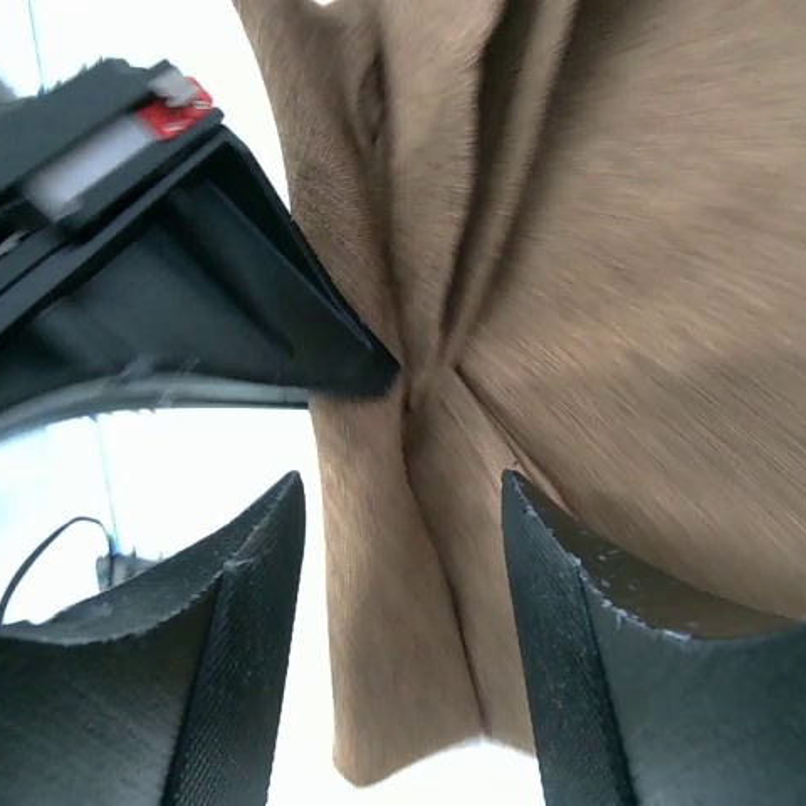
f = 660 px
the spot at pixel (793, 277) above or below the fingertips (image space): above
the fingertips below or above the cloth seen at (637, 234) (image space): below
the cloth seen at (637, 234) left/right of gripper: right
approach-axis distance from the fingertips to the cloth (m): 0.046
